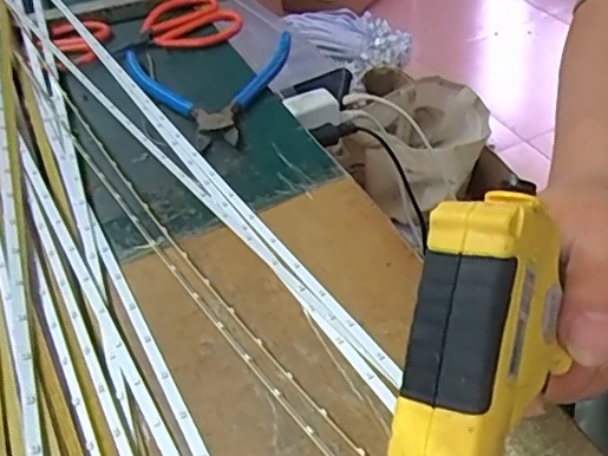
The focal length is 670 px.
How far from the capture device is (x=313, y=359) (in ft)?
1.045

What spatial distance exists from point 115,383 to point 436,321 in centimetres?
18.4

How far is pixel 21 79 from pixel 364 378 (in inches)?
14.14

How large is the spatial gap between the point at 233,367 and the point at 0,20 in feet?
1.312

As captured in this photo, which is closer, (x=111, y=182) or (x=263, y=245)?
(x=263, y=245)

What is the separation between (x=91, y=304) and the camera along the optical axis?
0.348 meters

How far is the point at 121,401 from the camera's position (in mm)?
307

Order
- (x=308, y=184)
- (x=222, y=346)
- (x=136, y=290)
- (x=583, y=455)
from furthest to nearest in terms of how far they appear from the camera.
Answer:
1. (x=308, y=184)
2. (x=136, y=290)
3. (x=222, y=346)
4. (x=583, y=455)

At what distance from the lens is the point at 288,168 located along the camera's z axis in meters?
0.431

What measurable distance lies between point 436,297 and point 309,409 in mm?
130

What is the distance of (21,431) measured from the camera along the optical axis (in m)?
0.278

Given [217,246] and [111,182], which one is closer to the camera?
[217,246]

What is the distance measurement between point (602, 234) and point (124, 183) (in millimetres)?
287

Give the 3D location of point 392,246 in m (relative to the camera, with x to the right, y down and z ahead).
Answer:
(0.050, 0.010, 0.371)

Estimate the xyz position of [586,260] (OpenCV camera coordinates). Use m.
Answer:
(0.096, 0.011, 0.222)

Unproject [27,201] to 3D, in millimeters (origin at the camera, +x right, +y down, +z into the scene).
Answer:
(-158, -15, 398)

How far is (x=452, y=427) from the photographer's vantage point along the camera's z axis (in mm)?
176

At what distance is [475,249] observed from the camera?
0.184m

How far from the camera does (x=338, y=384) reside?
1.010 ft

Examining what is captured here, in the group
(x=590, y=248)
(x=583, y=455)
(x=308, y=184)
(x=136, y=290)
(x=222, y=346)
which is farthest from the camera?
(x=308, y=184)

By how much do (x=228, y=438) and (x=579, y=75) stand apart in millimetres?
266

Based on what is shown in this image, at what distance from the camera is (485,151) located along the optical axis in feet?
2.764

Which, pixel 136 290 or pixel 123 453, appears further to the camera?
pixel 136 290
